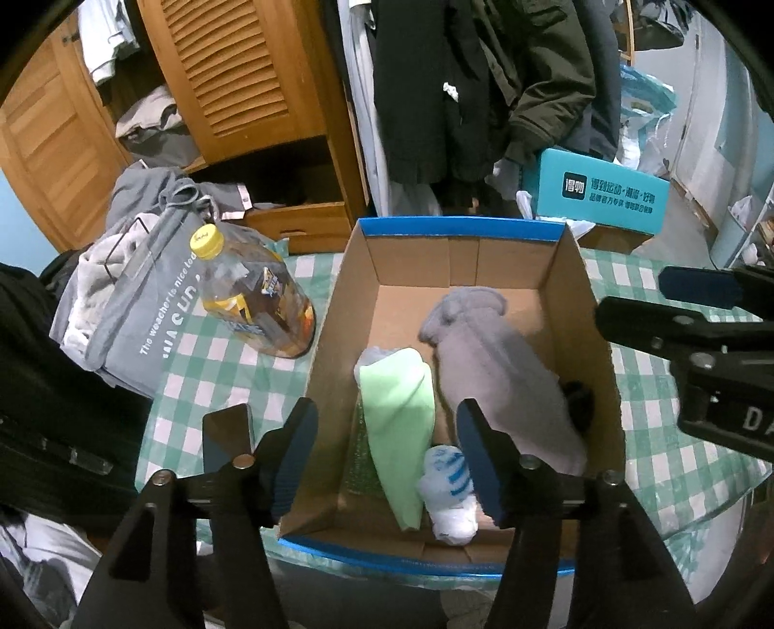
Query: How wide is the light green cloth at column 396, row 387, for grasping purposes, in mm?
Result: approximately 59 millimeters
